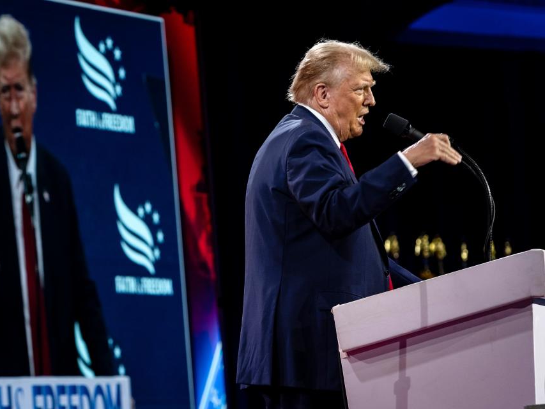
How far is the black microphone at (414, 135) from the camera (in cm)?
1324.9
